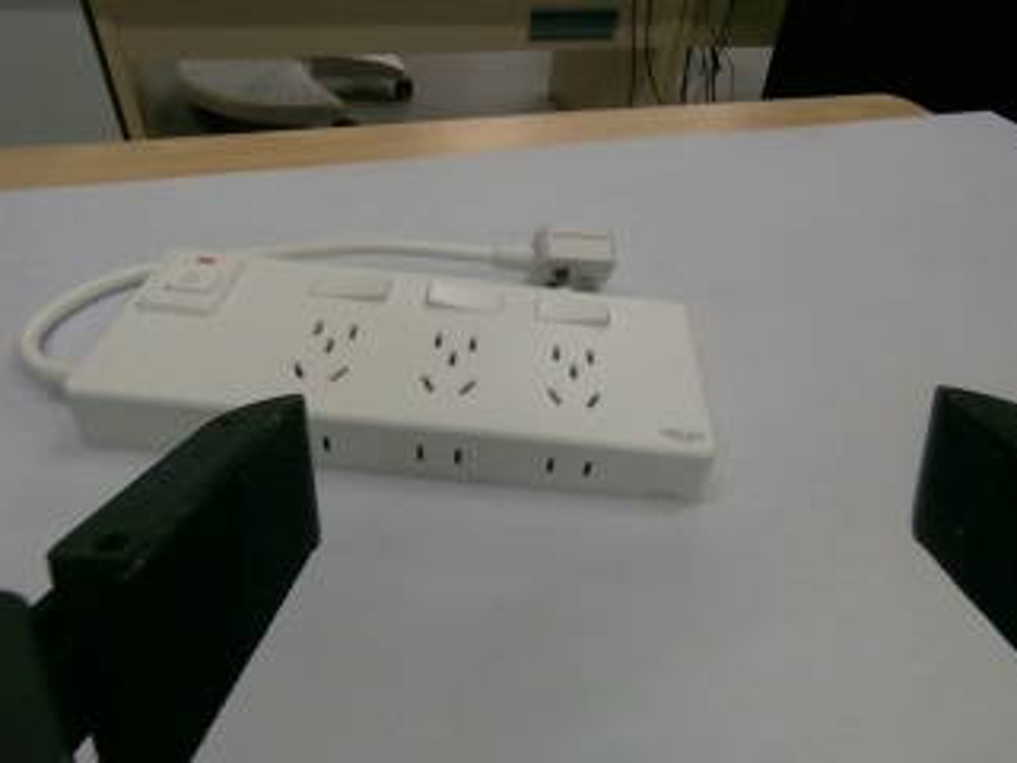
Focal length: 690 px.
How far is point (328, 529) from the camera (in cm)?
21.9
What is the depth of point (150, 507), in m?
0.068
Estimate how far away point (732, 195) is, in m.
0.426
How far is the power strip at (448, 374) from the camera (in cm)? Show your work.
Physical size ≈ 21.0 cm
Endpoints: (101, 341), (705, 400)
Apparent size = √((705 − 101)² + (400 − 341)²) = 607 px
Depth = focal length × physical size / apparent size = 690 × 21.0 / 607 = 23.9 cm
